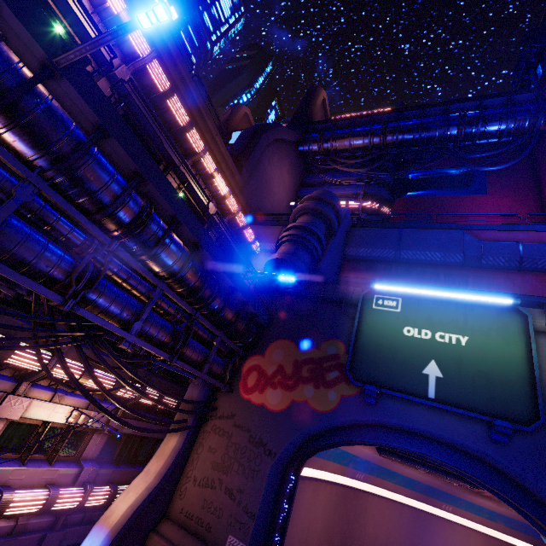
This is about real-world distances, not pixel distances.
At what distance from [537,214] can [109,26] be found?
26916 mm

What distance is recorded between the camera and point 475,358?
12.6 m

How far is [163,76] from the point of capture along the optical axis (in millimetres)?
14000

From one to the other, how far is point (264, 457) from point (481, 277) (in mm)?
16640

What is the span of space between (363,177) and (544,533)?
35.1 meters

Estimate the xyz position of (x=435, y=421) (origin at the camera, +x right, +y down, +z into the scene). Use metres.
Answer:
(7.32, 6.66, 12.29)

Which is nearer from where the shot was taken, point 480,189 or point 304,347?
point 304,347

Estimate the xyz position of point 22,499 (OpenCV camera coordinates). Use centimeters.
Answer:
(-949, 859, 1035)

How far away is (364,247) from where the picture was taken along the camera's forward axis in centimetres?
2062

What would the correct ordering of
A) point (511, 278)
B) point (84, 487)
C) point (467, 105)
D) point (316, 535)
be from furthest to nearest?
point (467, 105) → point (316, 535) → point (511, 278) → point (84, 487)

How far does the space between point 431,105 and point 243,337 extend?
3494cm

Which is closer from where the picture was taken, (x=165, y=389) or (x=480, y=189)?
(x=165, y=389)

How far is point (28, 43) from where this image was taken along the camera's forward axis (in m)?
6.09

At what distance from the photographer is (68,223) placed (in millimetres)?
8547

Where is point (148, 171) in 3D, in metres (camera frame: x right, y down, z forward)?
(-4.01, -3.25, 8.77)

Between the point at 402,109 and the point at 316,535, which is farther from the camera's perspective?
the point at 402,109

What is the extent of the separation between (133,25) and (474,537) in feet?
175

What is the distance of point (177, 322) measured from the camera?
12.6 metres

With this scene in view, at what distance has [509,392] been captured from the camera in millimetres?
11531

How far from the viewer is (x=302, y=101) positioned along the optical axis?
41844 millimetres

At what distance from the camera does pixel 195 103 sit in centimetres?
1956

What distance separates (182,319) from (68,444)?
25.6 ft

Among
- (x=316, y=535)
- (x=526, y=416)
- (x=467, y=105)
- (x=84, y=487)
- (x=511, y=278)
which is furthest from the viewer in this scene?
(x=467, y=105)
